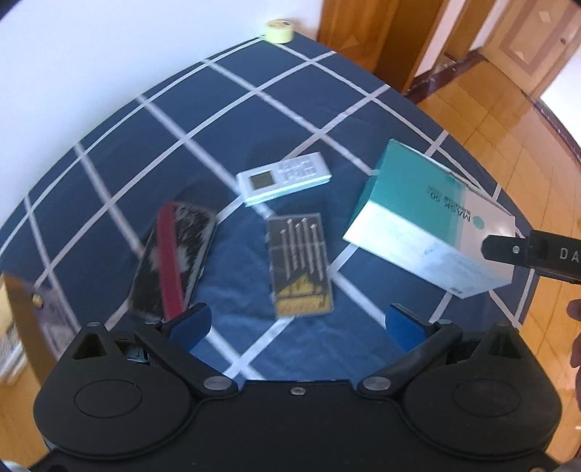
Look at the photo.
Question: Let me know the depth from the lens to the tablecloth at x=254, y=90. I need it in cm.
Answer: Roughly 42.8 centimetres

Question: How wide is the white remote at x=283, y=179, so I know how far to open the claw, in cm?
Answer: Roughly 4.7 centimetres

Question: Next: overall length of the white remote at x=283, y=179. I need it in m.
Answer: Roughly 0.121 metres

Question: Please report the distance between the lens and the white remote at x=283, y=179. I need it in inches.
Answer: Roughly 13.4 inches

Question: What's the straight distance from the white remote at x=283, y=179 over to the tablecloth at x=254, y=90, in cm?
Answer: Roughly 21.7 centimetres

